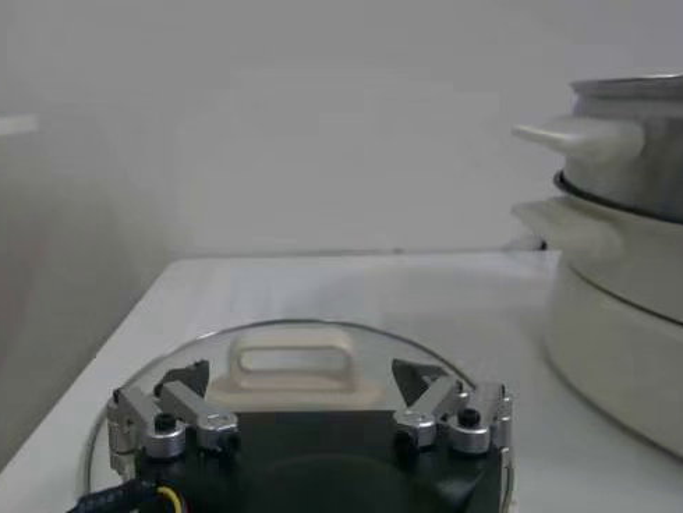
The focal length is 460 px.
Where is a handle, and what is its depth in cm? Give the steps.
Position in the image: (598, 141)
Endpoints: (513, 133), (643, 146)
Apparent size = sqrt((643 - 513)^2 + (146 - 133)^2) = 131 px
Physical size ≈ 8.1 cm
Depth = focal length * physical size / apparent size = 460 * 8.1 / 131 = 28.4 cm
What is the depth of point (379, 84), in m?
0.578
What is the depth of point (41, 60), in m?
0.605
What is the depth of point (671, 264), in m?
0.249
